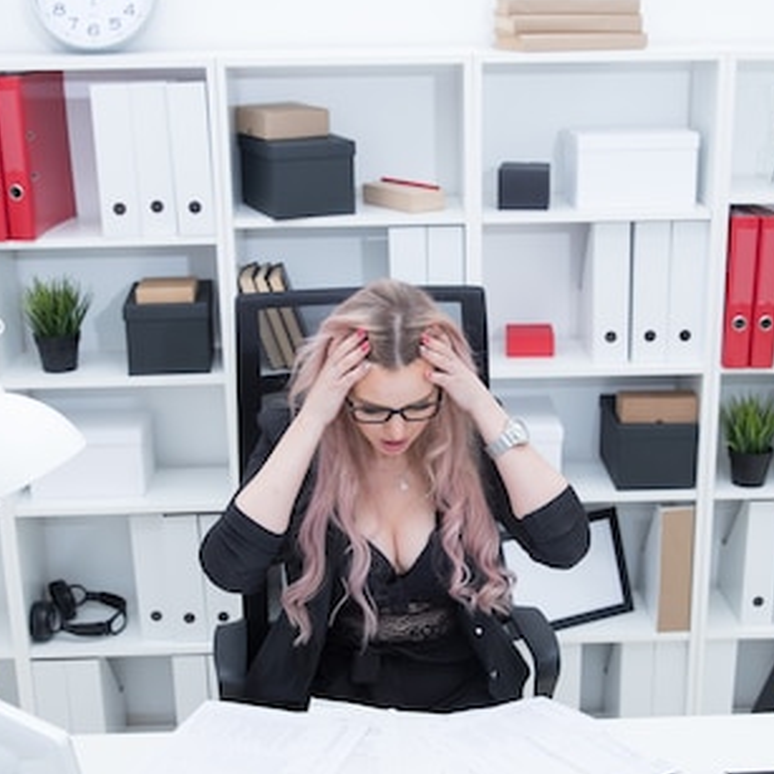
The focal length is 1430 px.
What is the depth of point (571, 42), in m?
3.223
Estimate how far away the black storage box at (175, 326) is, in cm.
337.1
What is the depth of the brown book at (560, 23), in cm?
322.5
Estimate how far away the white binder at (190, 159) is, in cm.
326.0
